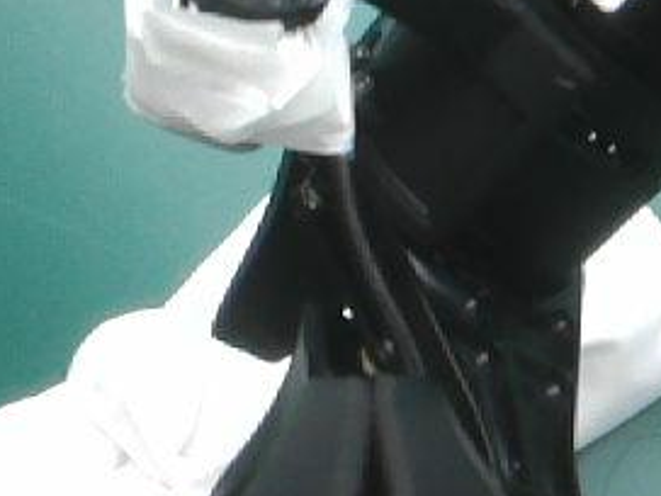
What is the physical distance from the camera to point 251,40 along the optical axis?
193 mm

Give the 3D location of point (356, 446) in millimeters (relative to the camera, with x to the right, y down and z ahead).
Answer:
(2, 16, 101)

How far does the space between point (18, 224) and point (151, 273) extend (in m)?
0.058

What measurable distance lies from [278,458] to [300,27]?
0.366ft

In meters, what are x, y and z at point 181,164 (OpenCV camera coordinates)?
(-0.059, -0.033, 0.474)

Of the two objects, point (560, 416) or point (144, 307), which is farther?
point (144, 307)

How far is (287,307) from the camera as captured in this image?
26.4 cm

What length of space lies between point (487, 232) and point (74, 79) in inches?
11.40

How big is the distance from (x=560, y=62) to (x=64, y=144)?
300mm

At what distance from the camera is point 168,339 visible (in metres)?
0.433

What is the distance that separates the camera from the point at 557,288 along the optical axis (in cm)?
26.2

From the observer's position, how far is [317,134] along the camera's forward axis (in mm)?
214

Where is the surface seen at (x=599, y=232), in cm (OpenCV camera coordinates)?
(5.6, -0.3, 24.9)

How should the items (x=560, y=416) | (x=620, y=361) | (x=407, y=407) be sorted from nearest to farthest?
(x=407, y=407) → (x=560, y=416) → (x=620, y=361)

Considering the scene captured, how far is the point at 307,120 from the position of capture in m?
0.208

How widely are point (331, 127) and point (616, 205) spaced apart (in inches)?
2.58

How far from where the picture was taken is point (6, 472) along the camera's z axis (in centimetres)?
43.3

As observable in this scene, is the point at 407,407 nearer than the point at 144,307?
Yes

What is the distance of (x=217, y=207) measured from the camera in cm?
46.7

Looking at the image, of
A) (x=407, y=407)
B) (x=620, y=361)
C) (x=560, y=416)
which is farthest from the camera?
(x=620, y=361)

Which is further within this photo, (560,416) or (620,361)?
(620,361)

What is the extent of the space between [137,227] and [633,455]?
20.2 cm

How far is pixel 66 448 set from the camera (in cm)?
43.0
